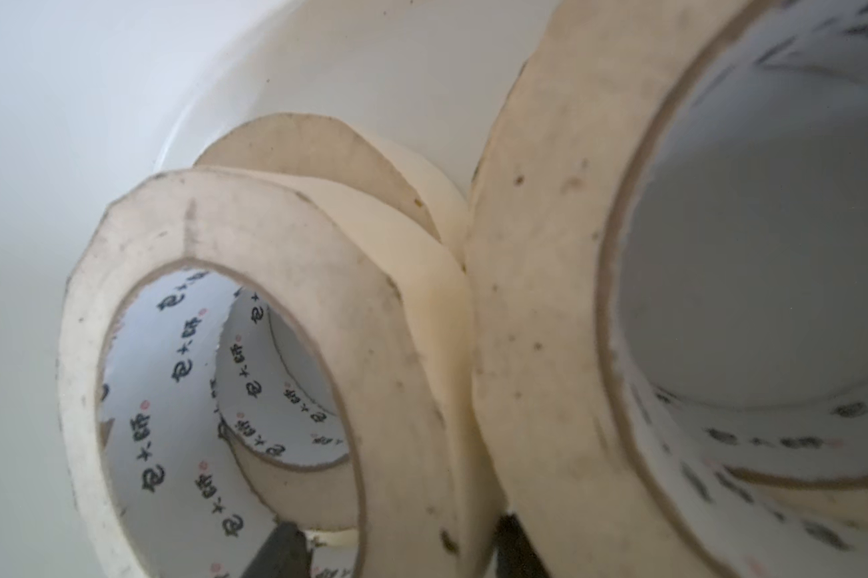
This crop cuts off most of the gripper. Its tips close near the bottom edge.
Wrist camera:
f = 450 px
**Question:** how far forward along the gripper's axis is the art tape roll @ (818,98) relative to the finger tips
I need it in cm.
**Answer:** roughly 4.0 cm

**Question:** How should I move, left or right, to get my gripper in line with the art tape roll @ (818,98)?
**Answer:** right

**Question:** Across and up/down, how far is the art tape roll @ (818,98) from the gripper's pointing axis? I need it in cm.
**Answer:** right 9.0 cm, up 8.0 cm

